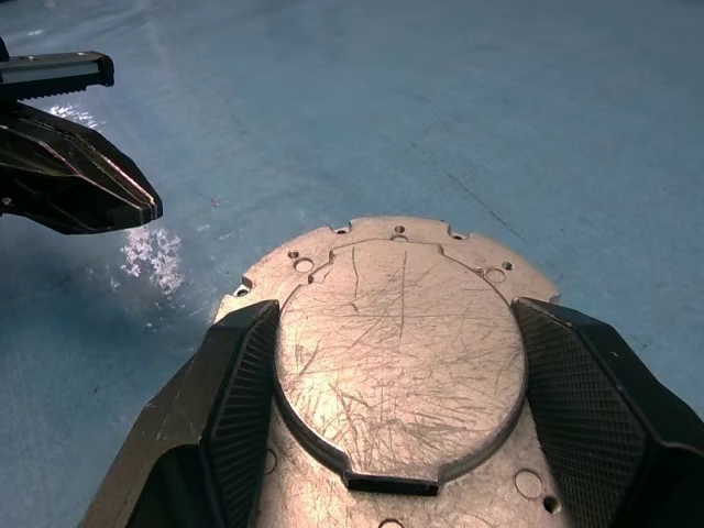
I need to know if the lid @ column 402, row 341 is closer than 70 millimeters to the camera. no
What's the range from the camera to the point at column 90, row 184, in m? About 0.121 meters from the camera.
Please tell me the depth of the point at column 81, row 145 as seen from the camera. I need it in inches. 5.1 inches or so.
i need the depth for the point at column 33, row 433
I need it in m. The depth is 0.144 meters.
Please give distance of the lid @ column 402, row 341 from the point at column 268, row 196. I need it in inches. Estimated: 6.0 inches.
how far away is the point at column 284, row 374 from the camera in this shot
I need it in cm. The point at column 284, row 374 sits about 8.9 centimeters away.
